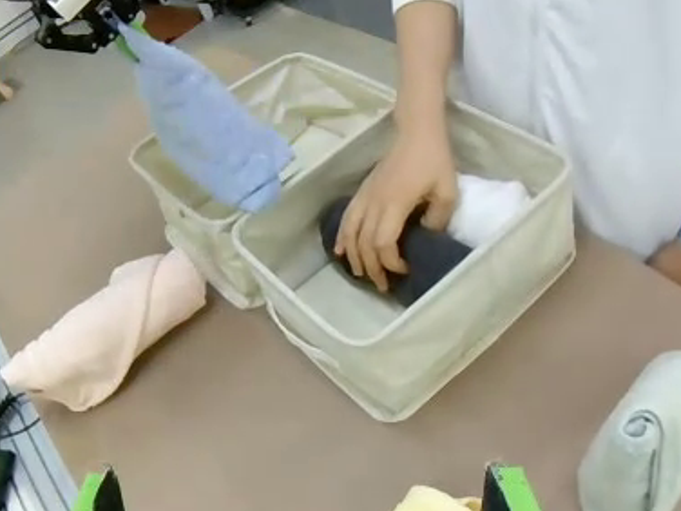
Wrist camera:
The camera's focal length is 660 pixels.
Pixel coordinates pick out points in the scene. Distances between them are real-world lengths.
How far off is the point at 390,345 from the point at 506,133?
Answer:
0.268 m
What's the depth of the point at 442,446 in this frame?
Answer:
0.580 m
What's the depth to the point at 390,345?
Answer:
0.519 m
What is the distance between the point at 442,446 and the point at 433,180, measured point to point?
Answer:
0.249 m
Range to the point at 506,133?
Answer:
0.649 m
